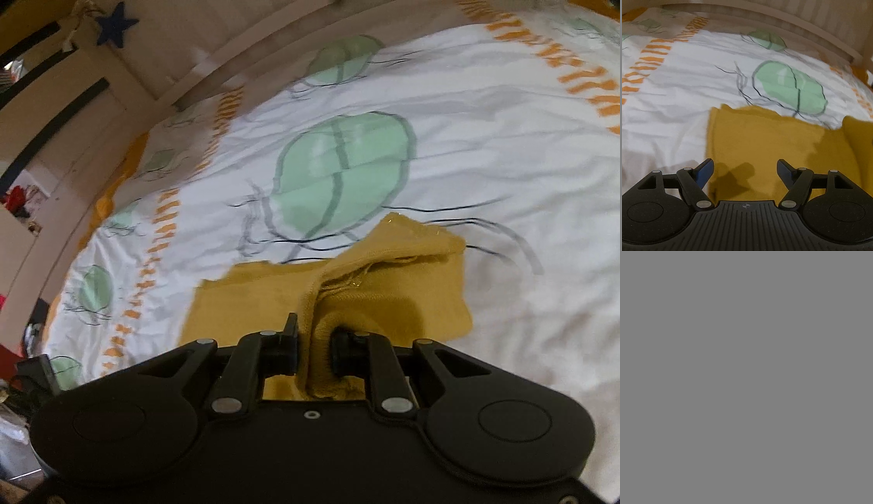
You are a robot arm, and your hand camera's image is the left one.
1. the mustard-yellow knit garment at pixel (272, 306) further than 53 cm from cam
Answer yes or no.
No
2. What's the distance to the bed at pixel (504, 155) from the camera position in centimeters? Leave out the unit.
25.0
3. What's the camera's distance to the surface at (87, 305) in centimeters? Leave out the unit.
56.0
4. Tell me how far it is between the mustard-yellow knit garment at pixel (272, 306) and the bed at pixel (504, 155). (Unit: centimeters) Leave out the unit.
30.5
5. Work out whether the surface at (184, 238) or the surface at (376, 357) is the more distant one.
surface at (184, 238)
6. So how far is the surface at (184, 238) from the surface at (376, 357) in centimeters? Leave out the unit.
54.1
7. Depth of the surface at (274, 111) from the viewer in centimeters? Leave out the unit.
68.6
